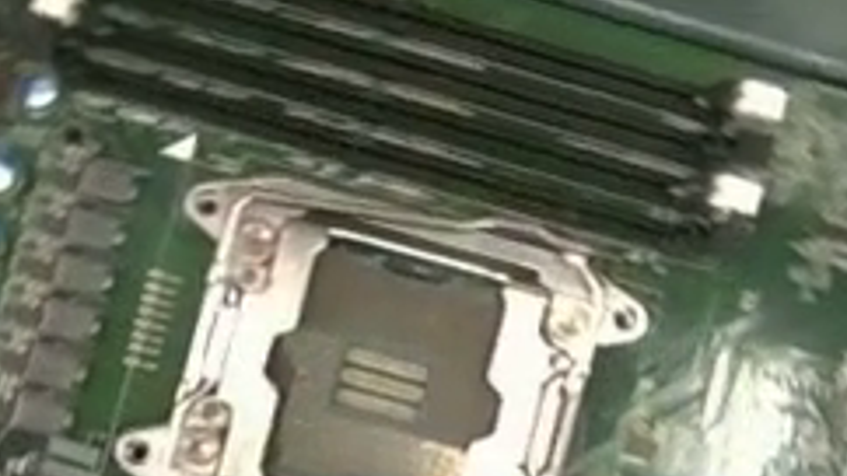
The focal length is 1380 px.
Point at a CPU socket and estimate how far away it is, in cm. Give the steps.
Pixel: (390, 365)
Edge pixels: (195, 342), (575, 424)
Apparent size = √((575 − 195)² + (424 − 342)²) = 389 px
Physical size ≈ 8.4 cm
Depth = focal length × physical size ÷ apparent size = 1380 × 8.4 ÷ 389 = 29.8 cm
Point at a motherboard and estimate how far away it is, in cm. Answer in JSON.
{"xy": [257, 393], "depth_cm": 29.4}
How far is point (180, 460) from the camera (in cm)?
29.6
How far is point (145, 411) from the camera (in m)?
0.301
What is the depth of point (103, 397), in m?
0.301
